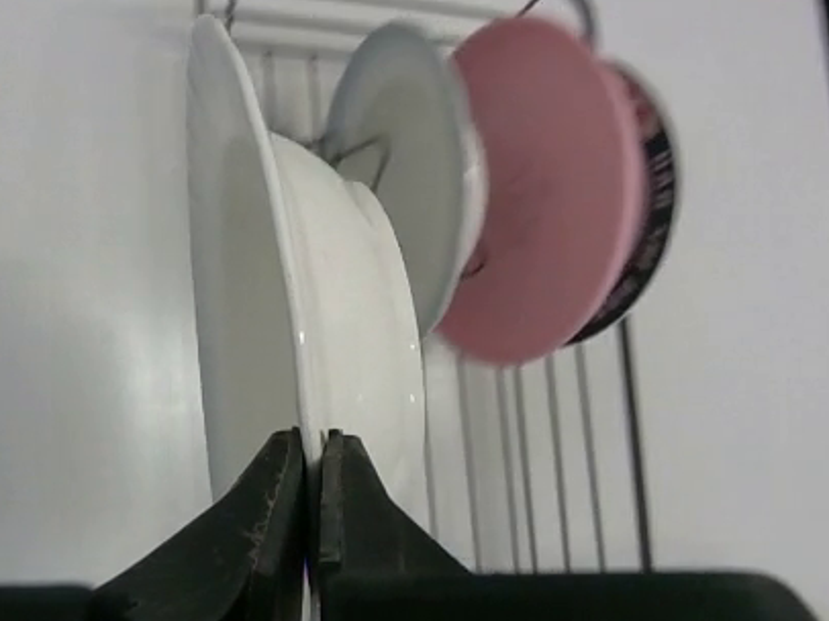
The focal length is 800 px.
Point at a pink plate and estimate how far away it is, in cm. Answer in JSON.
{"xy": [552, 111], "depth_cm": 42.3}
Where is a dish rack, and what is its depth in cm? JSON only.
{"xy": [538, 489], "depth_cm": 58.5}
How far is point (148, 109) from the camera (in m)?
0.50
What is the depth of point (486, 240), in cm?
48.3
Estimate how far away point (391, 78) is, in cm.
44.2
